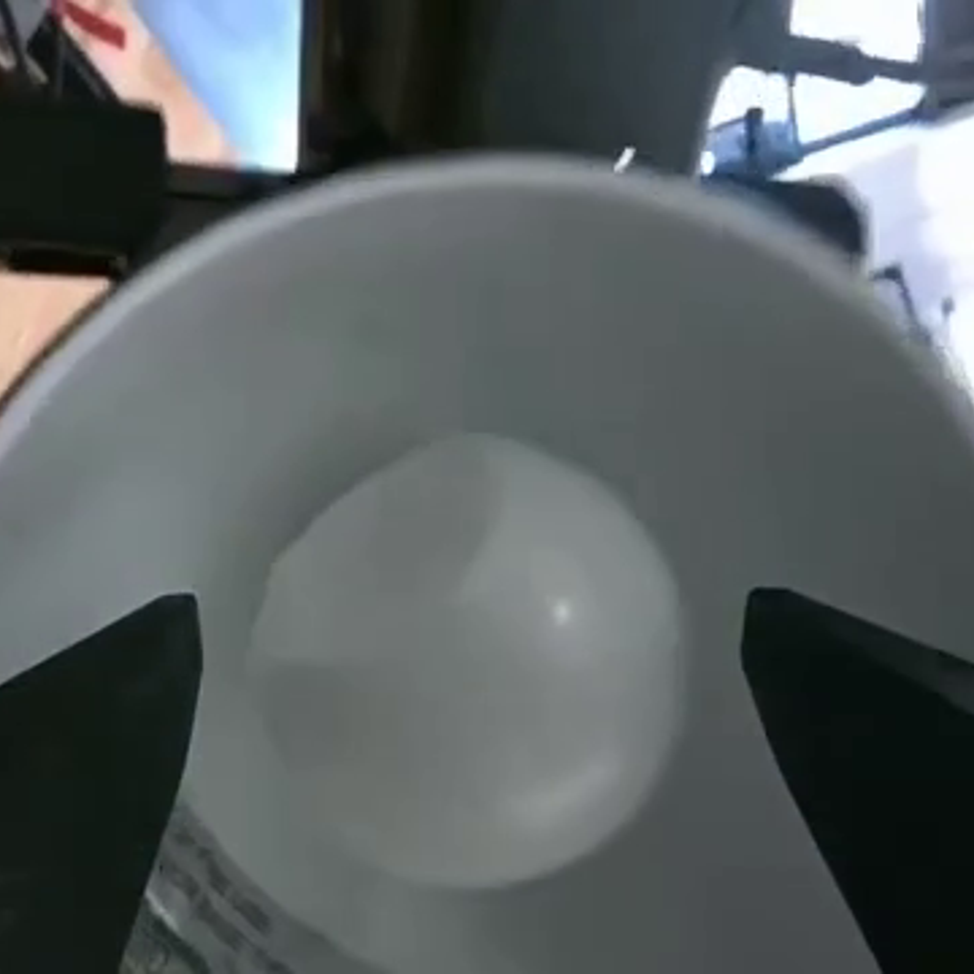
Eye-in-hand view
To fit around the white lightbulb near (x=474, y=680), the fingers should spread 6.8 cm.
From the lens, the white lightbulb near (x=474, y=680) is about 13.9 cm away.
